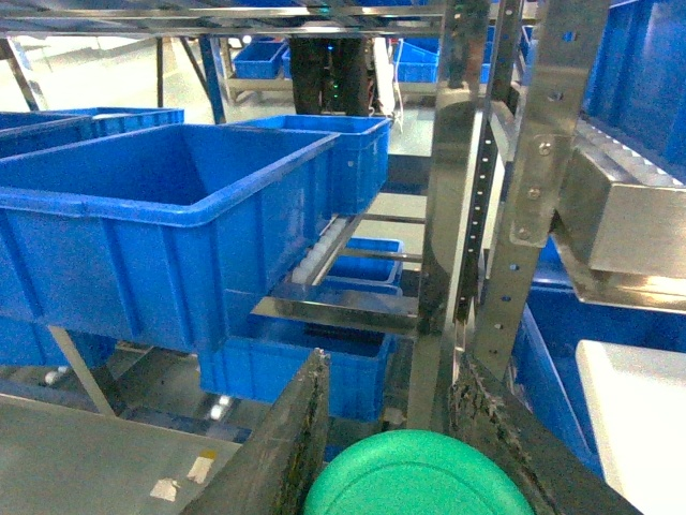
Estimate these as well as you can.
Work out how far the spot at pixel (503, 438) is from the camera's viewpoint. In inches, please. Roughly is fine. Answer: Approx. 3 inches
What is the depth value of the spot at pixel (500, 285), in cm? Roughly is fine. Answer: Approx. 56 centimeters
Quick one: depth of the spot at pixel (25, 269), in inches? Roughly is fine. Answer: Approx. 18 inches
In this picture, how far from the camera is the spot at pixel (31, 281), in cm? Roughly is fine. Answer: Approx. 48 centimeters
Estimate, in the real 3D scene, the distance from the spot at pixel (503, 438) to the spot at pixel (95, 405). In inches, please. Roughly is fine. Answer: Approx. 41 inches
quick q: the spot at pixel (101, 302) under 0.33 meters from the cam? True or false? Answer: False
